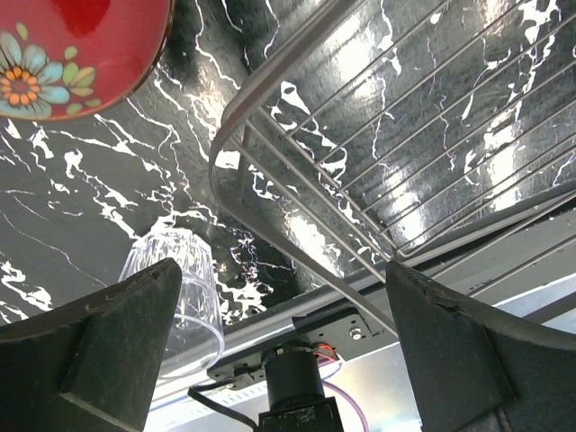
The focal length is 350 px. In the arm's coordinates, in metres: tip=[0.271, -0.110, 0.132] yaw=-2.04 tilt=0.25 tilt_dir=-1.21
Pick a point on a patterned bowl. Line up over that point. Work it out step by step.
Patterned bowl: pixel (75, 56)
Spot straight below the gripper: (257, 141)
Offset right in the image ≈ -0.096 m
Offset up in the image ≈ 0.059 m
Image right, in the arm's axes = (cos(yaw), sin(yaw)) = (cos(-2.04), sin(-2.04)) = (-0.452, -0.892)
Image up, in the arm's axes = (-sin(yaw), cos(yaw)) = (0.892, -0.452)
Move = offset right * image right + offset up * image up = -0.096 * (-0.452, -0.892) + 0.059 * (0.892, -0.452) = (0.096, 0.059) m
Goal = tip + move = (0.271, -0.110) + (0.096, 0.059) = (0.367, -0.051) m
Distance to move = sqrt(0.096^2 + 0.059^2) = 0.113 m
Already lined up (within 0.02 m)? 0.113 >= 0.02, so no
